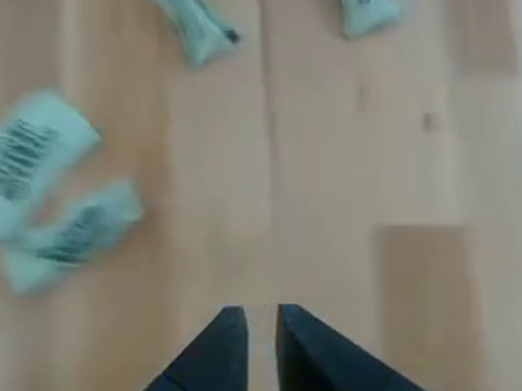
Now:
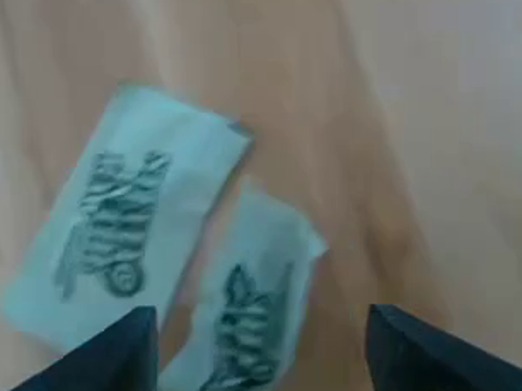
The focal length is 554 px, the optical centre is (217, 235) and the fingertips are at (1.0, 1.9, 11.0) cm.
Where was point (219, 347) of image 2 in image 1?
[63, 235]
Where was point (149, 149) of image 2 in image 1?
[48, 126]
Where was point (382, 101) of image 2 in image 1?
[173, 141]
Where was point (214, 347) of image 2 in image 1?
[60, 234]
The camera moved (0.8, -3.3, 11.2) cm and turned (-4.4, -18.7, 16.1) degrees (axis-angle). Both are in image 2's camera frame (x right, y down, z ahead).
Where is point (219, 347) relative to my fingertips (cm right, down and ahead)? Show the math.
Same point in image 1: (63, 235)
Lens distortion: small
With the camera's turn undone = (63, 235) rotated by (4.4, 18.7, -16.1) degrees = (245, 210)
Shift in y = 210 − 347 = -137 px
Pixels from centre = 210 − 235 = -25 px
Depth = (focal length × move down − pixels from centre × move ahead) / shift = (554 × (-3.3) − (-25) × 11.2) / (-137) = (-1828.2 − (-280)) / (-137) = -1548.2 / (-137) = 11.3 cm
Right of the camera = (x − centre x) × depth / focal length = (219 − 217) × 11.3 / 554 = 0.0 cm
Down from the camera = (y − centre y) × depth / focal length = (347 − 235) × 11.3 / 554 = 2.3 cm
From the fingertips = (right, down, depth) − fingertips = (0.0, 2.3, 11.3) − (1.0, 1.9, 11.0) = (-1.0, 0.4, 0.3) cm
If I closed now, would that point be between the fingertips? yes
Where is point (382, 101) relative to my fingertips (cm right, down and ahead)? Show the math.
Same point in image 1: (173, 141)
Lens distortion: small
With the camera's turn undone = (173, 141) rotated by (4.4, 18.7, -16.1) degrees = (323, 85)
Shift in x = 323 − 382 = -59 px
Pixels from centre = 323 − 217 = 106 px
Depth = (focal length × move right − pixels from centre × move ahead) / shift = (554 × 0.8 − 106 × 11.2) / (-59) = (443.2 − 1187.2) / (-59) = -744 / (-59) = 12.6 cm
Right of the camera = (x − centre x) × depth / focal length = (382 − 217) × 12.6 / 554 = 3.8 cm
Down from the camera = (y − centre y) × depth / focal length = (101 − 235) × 12.6 / 554 = -3.0 cm
From the fingertips = (right, down, depth) − fingertips = (3.8, -3.0, 12.6) − (1.0, 1.9, 11.0) = (2.8, -4.9, 1.6) cm
If I closed now, would that point be between the fingertips? no
